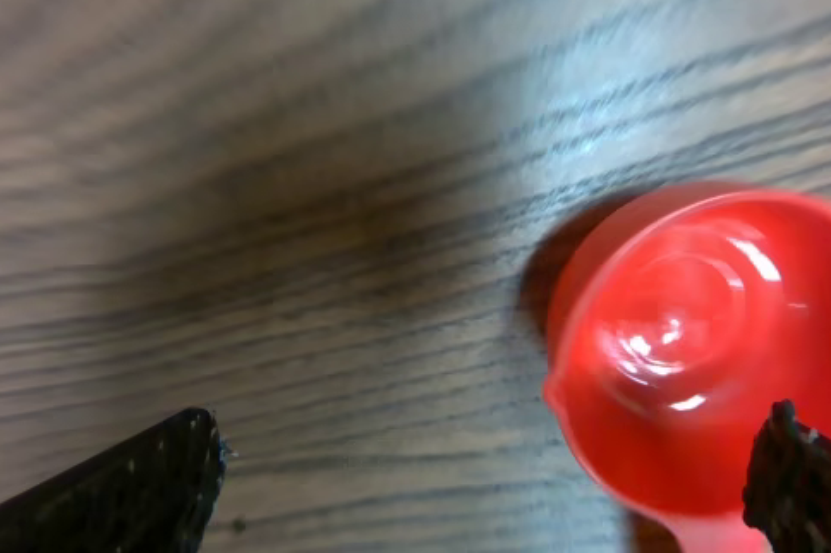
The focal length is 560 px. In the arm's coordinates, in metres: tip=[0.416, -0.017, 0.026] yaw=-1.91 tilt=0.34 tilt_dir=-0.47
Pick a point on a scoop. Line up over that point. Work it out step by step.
Scoop: at (735, 303)
Going straight down, the gripper lands at: (484, 375)
Gap right in the image ≈ 0.054 m
Gap up in the image ≈ 0.017 m
Image right, in the arm's axes = (cos(yaw), sin(yaw)) = (cos(-1.91), sin(-1.91)) = (-0.333, -0.943)
Image up, in the arm's axes = (-sin(yaw), cos(yaw)) = (0.943, -0.333)
Move = gap right × image right + gap up × image up = 0.054 × (-0.333, -0.943) + 0.017 × (0.943, -0.333) = (-0.002, -0.057) m
Target = tip + move = (0.416, -0.017) + (-0.002, -0.057) = (0.414, -0.074) m
Length of the move = √((-0.002)² + (-0.057)²) = 0.057 m
Lined up already (within 0.02 m)? 0.057 ≥ 0.02, so no
